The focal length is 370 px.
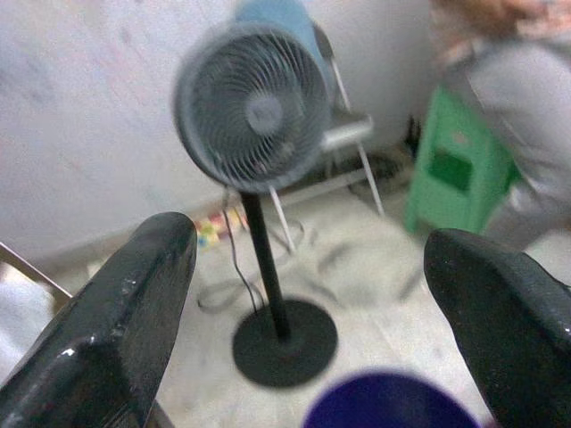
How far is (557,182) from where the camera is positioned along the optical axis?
72.5 cm

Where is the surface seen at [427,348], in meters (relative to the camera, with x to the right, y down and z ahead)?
(0.359, 0.342, 0.936)

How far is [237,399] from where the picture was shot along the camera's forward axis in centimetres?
87.9

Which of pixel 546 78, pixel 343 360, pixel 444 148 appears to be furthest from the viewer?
pixel 444 148

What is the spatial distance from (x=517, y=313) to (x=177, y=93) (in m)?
0.53

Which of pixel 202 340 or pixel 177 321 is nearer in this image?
pixel 177 321

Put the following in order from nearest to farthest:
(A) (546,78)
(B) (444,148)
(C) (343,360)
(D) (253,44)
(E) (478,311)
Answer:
(E) (478,311), (D) (253,44), (A) (546,78), (C) (343,360), (B) (444,148)

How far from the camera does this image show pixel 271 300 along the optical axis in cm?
89.3

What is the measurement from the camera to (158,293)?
2.81 inches

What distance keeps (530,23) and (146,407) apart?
959 mm

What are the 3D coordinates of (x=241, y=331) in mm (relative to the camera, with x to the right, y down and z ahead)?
(-132, 323, 1015)

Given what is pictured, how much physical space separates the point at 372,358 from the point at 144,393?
0.95 metres

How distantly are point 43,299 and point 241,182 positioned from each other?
375mm

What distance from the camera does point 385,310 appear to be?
3.419 feet

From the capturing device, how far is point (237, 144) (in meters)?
0.58

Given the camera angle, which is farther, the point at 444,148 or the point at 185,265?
the point at 444,148

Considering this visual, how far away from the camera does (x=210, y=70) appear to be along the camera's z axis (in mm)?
524

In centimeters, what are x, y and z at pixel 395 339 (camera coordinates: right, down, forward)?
(28.5, 32.9, 96.7)

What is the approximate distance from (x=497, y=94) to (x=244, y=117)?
0.60 m

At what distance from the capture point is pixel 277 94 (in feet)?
1.90

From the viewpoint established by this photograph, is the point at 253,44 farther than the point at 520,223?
No

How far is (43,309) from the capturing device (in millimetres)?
237

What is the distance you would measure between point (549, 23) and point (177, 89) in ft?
2.51
